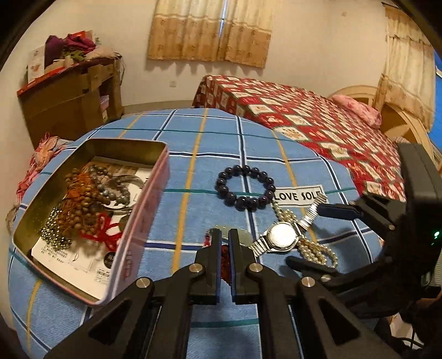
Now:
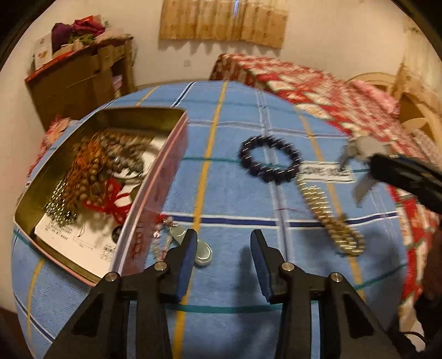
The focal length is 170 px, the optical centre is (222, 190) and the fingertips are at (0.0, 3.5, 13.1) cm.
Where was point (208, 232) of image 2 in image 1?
[188, 258]
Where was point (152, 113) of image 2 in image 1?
[137, 145]
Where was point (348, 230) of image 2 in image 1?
[321, 248]
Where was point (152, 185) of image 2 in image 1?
[138, 217]
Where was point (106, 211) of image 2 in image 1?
[99, 239]
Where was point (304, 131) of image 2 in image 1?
[280, 157]
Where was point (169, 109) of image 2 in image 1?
[152, 141]
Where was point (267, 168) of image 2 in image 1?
[242, 197]
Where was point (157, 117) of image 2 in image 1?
[141, 149]
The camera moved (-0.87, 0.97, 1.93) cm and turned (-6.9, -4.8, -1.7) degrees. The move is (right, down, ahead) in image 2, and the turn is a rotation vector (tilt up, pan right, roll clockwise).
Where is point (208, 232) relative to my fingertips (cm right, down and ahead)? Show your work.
Match in image 1: (188, 258)
Lens distortion: small
Without the rotation = (188, 258) rotated by (6.9, 4.8, 1.7) degrees = (202, 234)
Shift in x = 202 − 208 = -6 px, too small to triangulate
Depth ≈ 14.2 cm
Right of the camera ≈ -1.3 cm
Down from the camera ≈ 3.6 cm
Offset = (right, down, depth) − fingertips = (-1.3, 3.6, 14.2) − (0.0, 3.5, 13.1) = (-1.3, 0.1, 1.1) cm
Is that point where the fingertips would close? maybe
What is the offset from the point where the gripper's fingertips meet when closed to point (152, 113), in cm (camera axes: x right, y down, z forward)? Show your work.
Match in image 1: (137, 145)
Lens distortion: too large to triangulate
Depth ≈ 19.3 cm
Right of the camera ≈ -9.1 cm
Down from the camera ≈ -10.0 cm
Offset = (right, down, depth) − fingertips = (-9.1, -10.0, 19.3) − (0.0, 3.5, 13.1) = (-9.1, -13.5, 6.2) cm
Is that point where the fingertips would close? no
